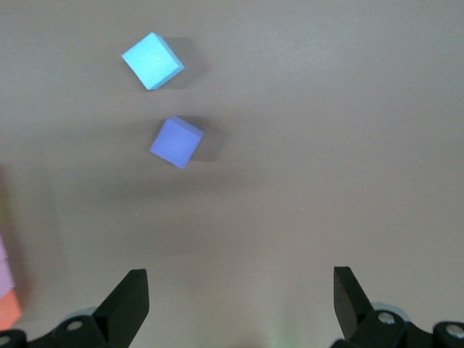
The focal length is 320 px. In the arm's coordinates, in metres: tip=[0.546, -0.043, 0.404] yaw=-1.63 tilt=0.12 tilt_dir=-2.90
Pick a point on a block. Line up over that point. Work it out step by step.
Block: pixel (154, 63)
Where the gripper would land: (245, 138)
Error right in the picture ≈ -0.131 m
Error up in the picture ≈ 0.127 m
Picture right, in the arm's axes = (cos(yaw), sin(yaw)) = (cos(-1.63), sin(-1.63)) = (-0.059, -0.998)
Picture up, in the arm's axes = (-sin(yaw), cos(yaw)) = (0.998, -0.059)
Move = error right × picture right + error up × picture up = -0.131 × (-0.059, -0.998) + 0.127 × (0.998, -0.059) = (0.134, 0.123) m
Target = tip + move = (0.546, -0.043) + (0.134, 0.123) = (0.680, 0.080) m
Length of the move = √(0.134² + 0.123²) = 0.182 m
Lined up to begin with (within 0.02 m)? 0.182 ≥ 0.02, so no
